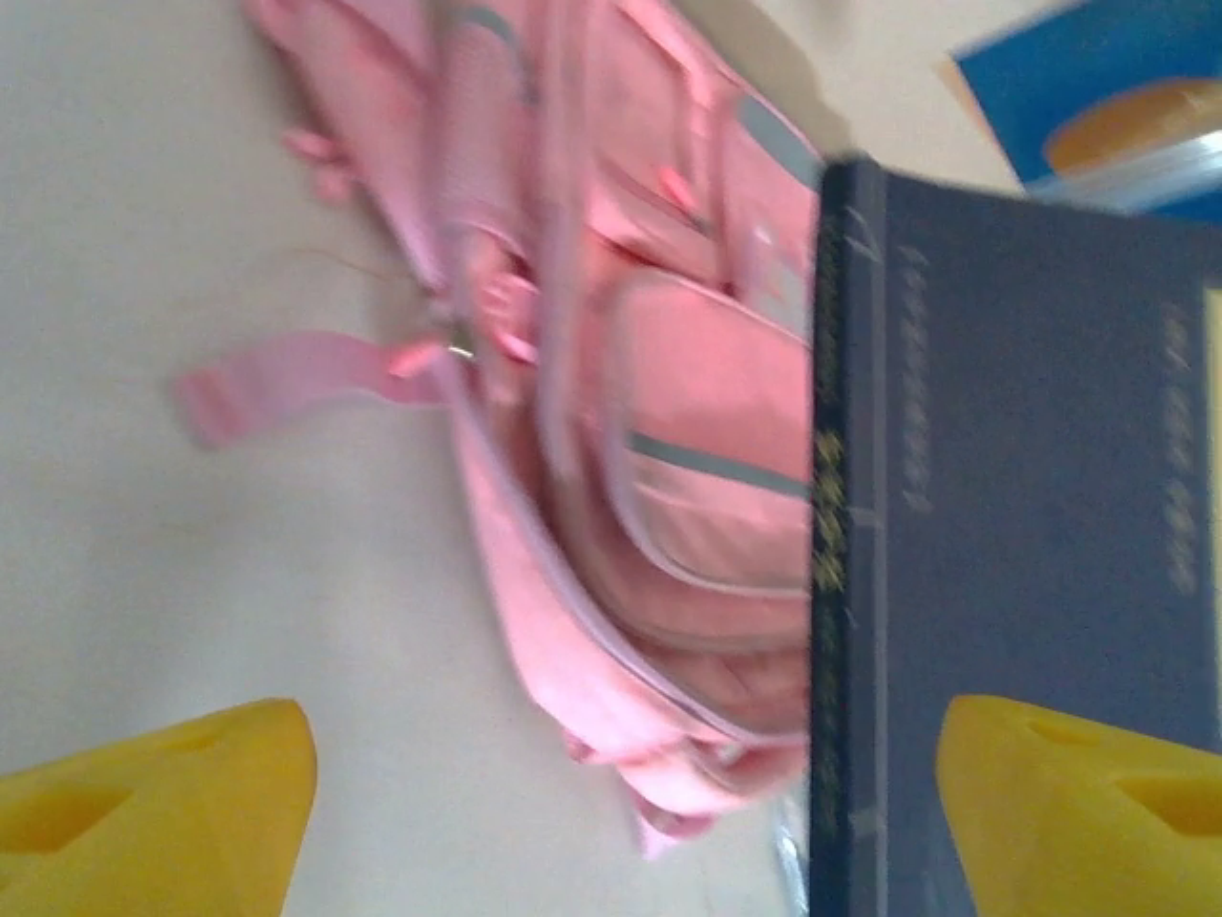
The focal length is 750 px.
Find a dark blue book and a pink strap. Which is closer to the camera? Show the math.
Dark blue book: at (1020, 434), depth ≈ 14.3 cm
Pink strap: at (277, 381), depth ≈ 26.5 cm
Compare the depths: 14.3 < 26.5
Answer: dark blue book
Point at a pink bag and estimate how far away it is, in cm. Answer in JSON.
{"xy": [600, 205], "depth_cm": 34.1}
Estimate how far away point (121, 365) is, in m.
0.229
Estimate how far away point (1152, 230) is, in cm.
15.6
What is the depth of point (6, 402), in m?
0.206
